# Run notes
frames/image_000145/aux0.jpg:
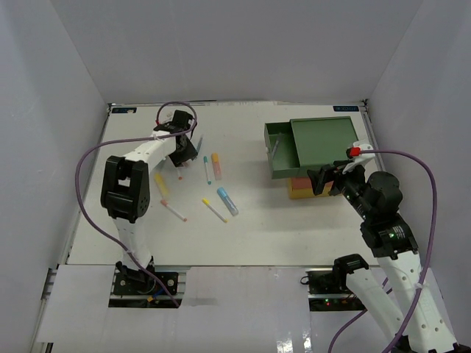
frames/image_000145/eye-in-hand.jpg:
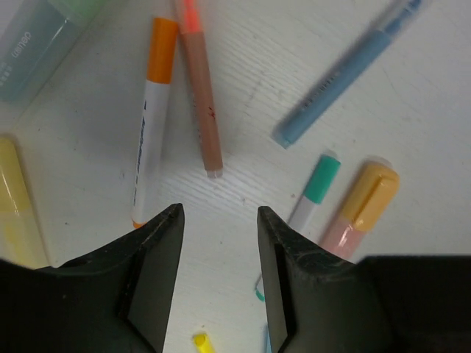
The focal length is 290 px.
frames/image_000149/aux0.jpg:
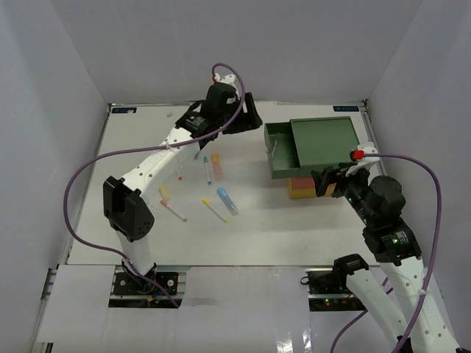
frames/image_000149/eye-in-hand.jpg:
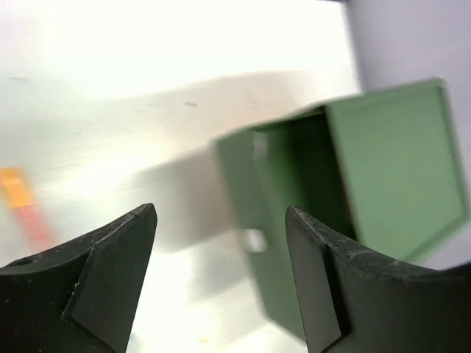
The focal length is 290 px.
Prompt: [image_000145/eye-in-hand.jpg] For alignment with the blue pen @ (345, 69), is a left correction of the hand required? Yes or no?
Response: No.

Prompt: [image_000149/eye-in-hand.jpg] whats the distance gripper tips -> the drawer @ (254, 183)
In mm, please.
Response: My estimate: 80 mm.

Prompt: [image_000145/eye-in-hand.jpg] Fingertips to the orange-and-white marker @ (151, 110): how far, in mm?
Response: Around 68 mm, I'd say.

